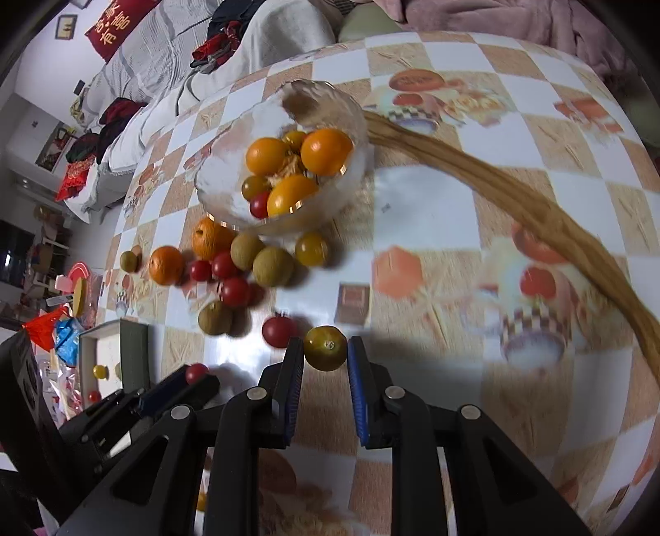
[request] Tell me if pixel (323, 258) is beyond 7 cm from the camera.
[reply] yes
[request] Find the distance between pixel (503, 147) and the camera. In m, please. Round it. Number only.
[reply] 0.13
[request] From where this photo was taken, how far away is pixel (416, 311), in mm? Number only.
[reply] 135
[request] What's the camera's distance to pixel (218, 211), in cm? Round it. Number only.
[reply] 16
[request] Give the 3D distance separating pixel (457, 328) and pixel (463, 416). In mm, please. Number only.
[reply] 72
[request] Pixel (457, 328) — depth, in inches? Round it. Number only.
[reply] 5
